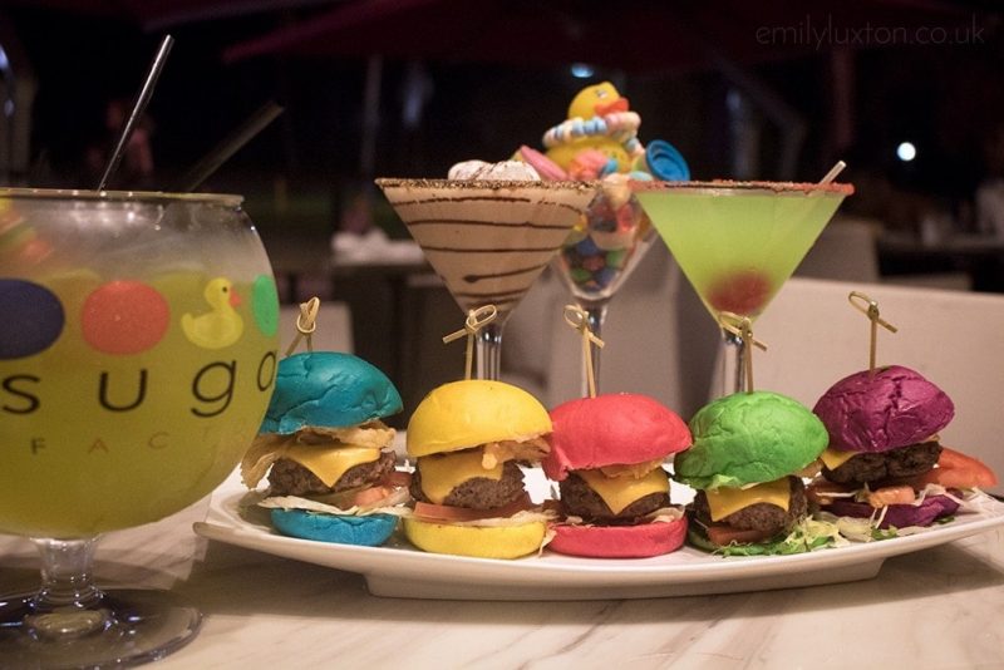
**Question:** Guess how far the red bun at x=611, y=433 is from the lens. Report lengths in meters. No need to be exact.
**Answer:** Estimated at 0.72 m.

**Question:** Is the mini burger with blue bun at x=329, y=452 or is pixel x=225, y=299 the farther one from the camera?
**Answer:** The mini burger with blue bun at x=329, y=452 is deeper.

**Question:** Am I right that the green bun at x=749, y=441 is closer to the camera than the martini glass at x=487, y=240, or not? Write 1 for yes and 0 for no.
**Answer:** 1

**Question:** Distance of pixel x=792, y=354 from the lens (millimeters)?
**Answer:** Maybe 1222 mm.

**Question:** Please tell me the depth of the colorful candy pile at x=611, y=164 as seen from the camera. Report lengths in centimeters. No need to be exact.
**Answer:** 100 cm from the camera.

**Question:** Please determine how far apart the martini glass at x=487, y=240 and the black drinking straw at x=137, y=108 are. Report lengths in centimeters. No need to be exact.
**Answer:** Roughly 26 cm.

